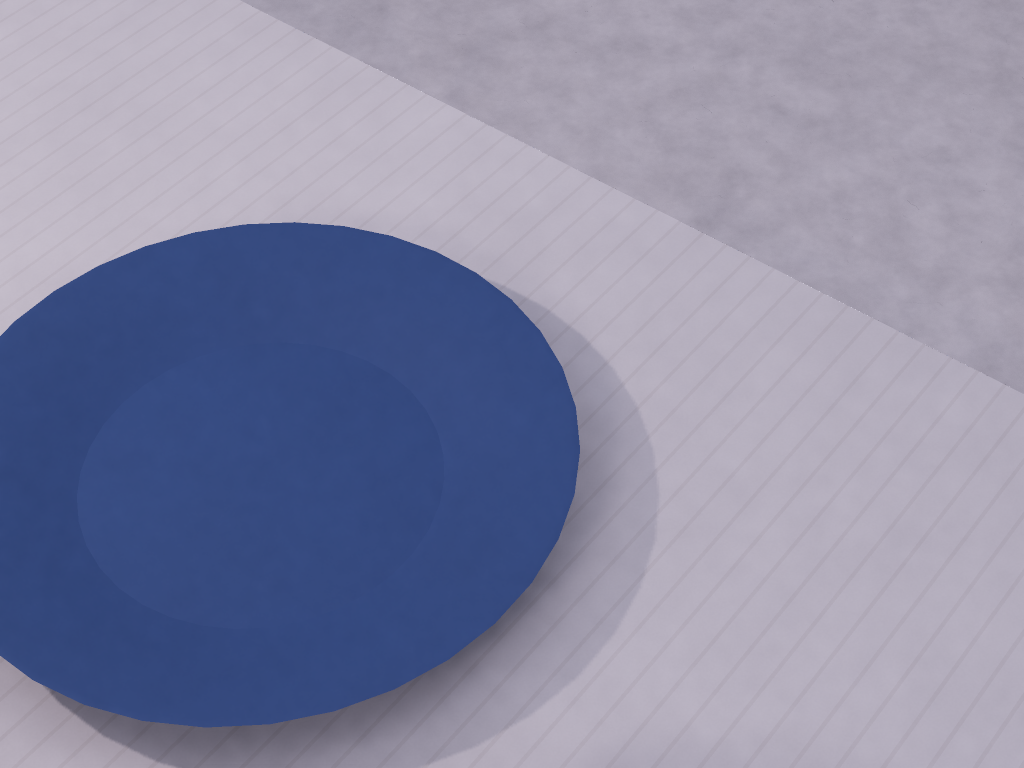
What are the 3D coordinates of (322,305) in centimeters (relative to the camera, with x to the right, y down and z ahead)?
(-8.2, -3.4, 74.5)

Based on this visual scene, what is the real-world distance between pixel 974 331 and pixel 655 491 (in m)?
1.43

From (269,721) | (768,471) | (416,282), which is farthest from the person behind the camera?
(416,282)

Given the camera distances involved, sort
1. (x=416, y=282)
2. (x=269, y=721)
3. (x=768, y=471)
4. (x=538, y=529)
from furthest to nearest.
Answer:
(x=416, y=282)
(x=768, y=471)
(x=538, y=529)
(x=269, y=721)

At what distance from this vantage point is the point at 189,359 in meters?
0.73

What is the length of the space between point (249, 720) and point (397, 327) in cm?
20.5

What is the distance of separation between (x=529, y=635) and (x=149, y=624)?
0.464 feet

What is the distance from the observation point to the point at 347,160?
82.4 centimetres

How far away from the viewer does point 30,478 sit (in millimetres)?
682

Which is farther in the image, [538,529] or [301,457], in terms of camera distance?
[301,457]

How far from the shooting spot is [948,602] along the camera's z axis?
650 millimetres

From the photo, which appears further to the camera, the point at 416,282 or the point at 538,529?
the point at 416,282

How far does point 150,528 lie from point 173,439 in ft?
0.15

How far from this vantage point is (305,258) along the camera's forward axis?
0.75m

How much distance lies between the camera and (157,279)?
744 mm

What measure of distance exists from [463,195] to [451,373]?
0.399 ft

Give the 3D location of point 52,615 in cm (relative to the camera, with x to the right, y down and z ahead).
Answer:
(-16.9, 8.5, 63.4)

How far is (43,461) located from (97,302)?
8.0cm

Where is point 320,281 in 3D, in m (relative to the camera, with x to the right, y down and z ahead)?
(-0.083, -0.045, 0.749)

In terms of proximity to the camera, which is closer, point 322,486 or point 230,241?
point 322,486

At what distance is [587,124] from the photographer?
2288 mm

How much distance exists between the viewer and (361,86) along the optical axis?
861 millimetres

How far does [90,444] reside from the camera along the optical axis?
701mm
